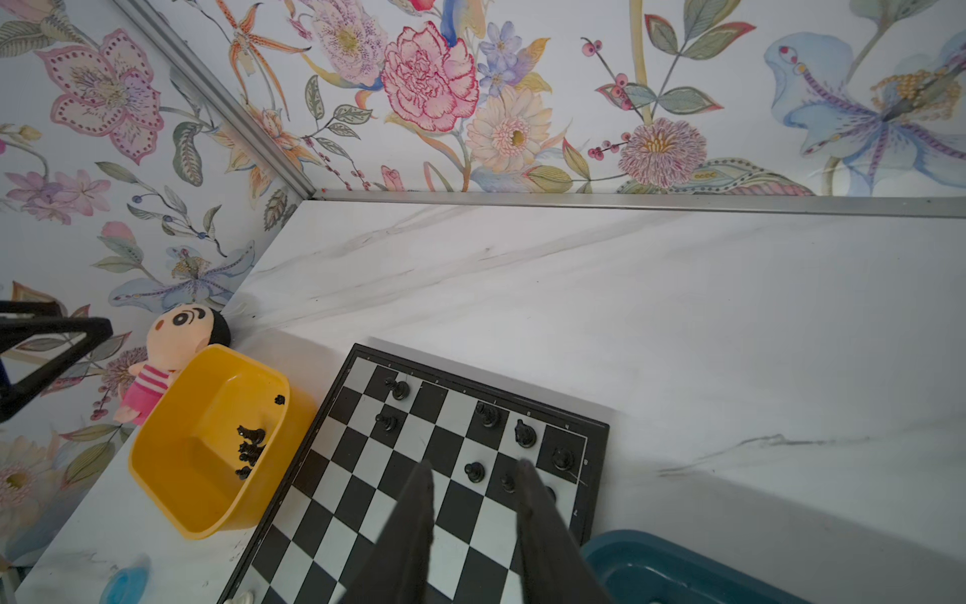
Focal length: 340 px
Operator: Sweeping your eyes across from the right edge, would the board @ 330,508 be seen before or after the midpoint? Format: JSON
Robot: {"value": "after"}
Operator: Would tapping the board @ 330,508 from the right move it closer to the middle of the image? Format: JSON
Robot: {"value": "no"}
